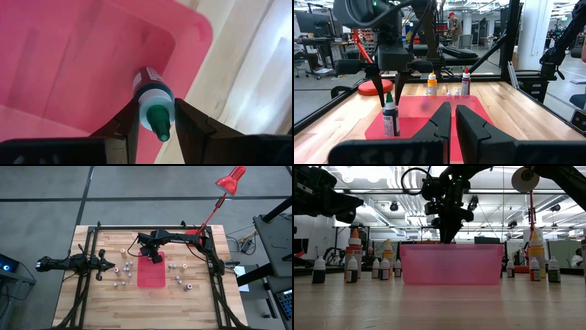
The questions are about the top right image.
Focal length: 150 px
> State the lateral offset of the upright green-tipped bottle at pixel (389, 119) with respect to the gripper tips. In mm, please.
left 131mm
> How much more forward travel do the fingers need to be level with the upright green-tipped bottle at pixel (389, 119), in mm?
around 195mm
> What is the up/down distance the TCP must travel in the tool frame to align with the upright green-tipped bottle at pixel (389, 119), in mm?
down 140mm
